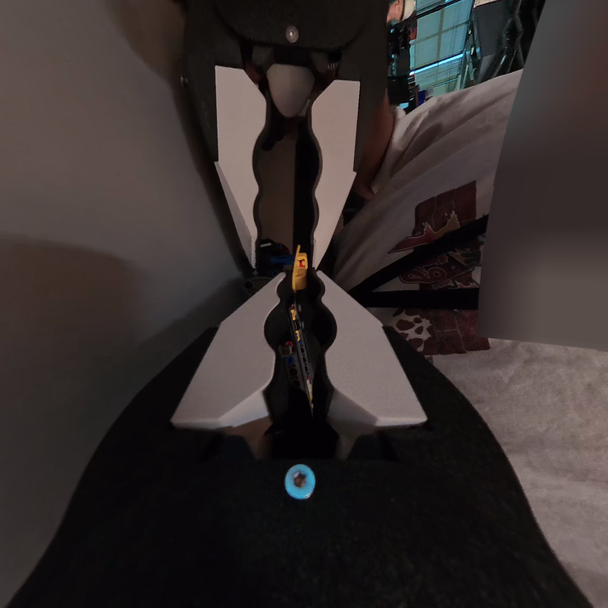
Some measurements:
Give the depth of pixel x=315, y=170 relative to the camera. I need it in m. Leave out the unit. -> 0.151
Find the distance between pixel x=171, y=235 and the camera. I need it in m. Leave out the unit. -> 0.137
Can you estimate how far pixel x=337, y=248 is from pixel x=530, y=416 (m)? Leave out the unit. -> 0.234
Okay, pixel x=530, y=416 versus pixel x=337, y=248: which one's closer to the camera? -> pixel x=530, y=416
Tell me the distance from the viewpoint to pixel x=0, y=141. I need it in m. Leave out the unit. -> 0.079
